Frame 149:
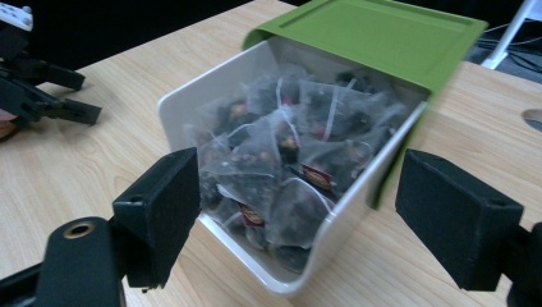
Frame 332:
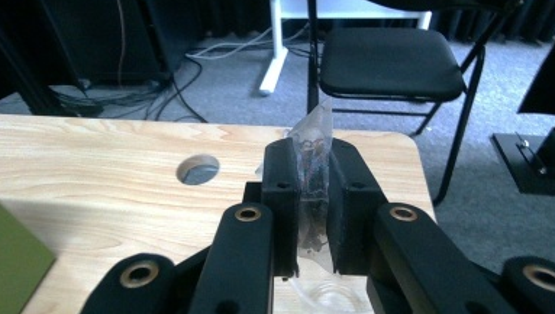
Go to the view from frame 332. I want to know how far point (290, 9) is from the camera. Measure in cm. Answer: Around 162.7 cm.
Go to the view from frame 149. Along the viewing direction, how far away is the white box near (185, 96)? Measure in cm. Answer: Approximately 20.0 cm.
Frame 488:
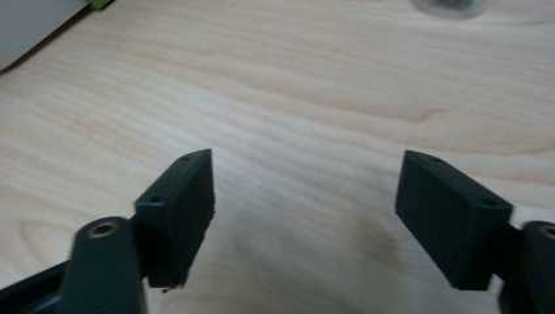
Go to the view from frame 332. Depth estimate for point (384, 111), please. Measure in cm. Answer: Around 142.1 cm.
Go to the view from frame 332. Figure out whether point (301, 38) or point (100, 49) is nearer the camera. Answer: Should be point (100, 49).
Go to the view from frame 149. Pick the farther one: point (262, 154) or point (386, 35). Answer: Point (386, 35) is deeper.
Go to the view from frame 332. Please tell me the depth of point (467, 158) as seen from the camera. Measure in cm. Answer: Depth: 119.8 cm.
